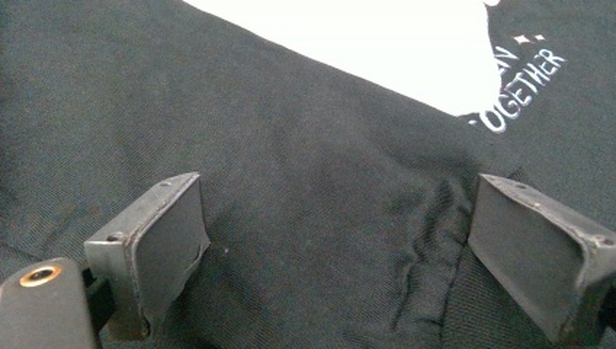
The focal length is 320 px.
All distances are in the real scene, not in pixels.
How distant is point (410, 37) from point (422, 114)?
6.0 centimetres

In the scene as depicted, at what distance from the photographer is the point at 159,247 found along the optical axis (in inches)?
2.67

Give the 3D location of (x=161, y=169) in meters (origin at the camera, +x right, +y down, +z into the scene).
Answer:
(-0.046, -0.002, 0.099)

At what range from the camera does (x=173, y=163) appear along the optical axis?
10.0 centimetres

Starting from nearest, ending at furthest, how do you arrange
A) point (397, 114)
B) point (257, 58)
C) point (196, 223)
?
point (196, 223) → point (397, 114) → point (257, 58)

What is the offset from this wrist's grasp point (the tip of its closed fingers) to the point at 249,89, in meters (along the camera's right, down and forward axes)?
(-0.034, -0.042, 0.016)

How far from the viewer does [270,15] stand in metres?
0.153

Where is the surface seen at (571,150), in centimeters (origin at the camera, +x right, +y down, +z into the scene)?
(9.2, -0.8, 10.9)

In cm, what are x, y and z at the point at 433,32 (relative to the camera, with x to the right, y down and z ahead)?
(6.0, -6.8, 14.9)

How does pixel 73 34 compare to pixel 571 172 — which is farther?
pixel 73 34

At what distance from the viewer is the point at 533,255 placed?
0.069m

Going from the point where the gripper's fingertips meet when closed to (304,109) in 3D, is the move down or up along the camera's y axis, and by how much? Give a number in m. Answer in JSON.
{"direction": "up", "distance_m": 0.031}

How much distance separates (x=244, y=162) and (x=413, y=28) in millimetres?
109

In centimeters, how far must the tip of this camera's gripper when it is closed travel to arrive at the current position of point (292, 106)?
3.6

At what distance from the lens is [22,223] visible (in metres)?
0.088

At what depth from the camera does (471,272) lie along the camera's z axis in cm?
8.5

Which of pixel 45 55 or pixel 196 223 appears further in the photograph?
pixel 45 55

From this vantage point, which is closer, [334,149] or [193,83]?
[334,149]

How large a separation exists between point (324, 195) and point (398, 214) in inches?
0.89

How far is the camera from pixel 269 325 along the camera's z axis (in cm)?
7.9

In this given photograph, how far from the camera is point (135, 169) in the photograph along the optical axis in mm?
98

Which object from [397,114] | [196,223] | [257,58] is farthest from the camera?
[257,58]

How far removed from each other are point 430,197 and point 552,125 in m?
0.073

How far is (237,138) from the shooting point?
0.345 feet

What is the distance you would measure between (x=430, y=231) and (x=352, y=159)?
3.2 cm

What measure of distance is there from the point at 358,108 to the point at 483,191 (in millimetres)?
50

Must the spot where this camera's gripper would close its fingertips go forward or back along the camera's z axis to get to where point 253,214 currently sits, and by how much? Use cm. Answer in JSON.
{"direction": "back", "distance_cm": 2.1}
